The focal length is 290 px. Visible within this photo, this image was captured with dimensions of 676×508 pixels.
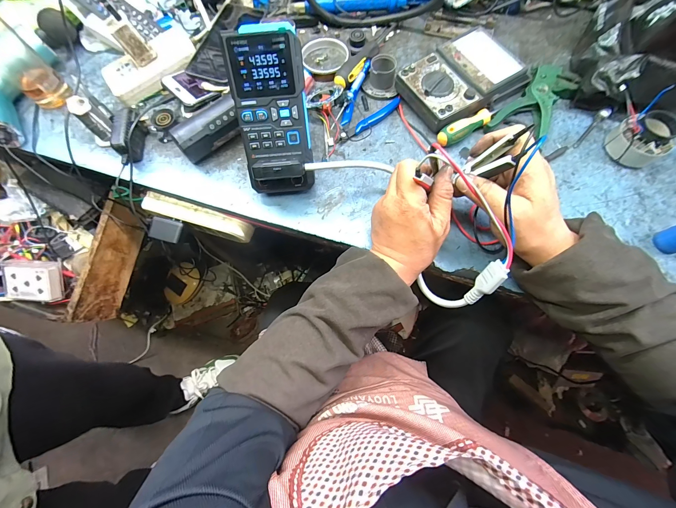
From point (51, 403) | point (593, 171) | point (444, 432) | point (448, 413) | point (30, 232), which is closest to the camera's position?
point (444, 432)

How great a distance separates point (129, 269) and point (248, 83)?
48.1 cm

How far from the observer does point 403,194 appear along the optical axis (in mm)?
292

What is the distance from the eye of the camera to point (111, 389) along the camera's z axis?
0.62m

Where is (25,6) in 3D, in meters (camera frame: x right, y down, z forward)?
(-0.555, -0.438, 0.512)

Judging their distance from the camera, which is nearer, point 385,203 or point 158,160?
point 385,203

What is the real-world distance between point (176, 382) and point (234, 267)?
1.368 ft

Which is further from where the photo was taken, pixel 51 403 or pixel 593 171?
pixel 51 403

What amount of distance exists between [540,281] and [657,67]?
34.9 cm

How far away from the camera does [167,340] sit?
114.1 centimetres

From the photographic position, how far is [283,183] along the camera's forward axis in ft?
1.29

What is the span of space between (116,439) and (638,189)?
5.059 ft

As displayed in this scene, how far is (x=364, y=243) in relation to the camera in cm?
38.9

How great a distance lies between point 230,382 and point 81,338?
1230 mm

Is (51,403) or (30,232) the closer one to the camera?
(51,403)

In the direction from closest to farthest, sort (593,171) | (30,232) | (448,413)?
(448,413), (593,171), (30,232)

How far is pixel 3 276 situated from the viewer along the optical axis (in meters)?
0.52

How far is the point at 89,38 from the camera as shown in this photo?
0.52m

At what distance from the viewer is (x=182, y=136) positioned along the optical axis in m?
0.40

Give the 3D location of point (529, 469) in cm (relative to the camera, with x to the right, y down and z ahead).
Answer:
(16.1, 18.1, 24.3)

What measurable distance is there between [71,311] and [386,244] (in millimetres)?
568

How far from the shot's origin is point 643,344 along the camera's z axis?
0.28 metres

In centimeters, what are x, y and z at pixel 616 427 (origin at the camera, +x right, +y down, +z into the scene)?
(87.7, 54.5, 90.9)
